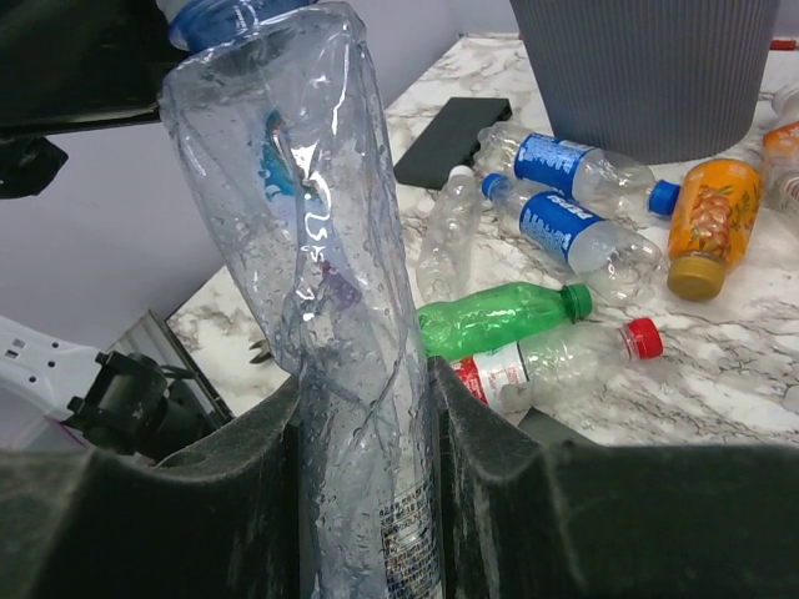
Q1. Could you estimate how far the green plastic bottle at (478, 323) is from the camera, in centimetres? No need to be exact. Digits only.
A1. 43

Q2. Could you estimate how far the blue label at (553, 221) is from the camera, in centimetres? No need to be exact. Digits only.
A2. 46

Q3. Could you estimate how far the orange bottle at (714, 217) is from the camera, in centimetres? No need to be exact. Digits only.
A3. 38

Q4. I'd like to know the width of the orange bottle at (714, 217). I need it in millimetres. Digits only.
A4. 62

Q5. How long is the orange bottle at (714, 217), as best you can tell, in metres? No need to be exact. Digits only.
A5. 0.12

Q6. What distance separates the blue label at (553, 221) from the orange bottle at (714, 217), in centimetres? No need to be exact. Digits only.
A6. 13

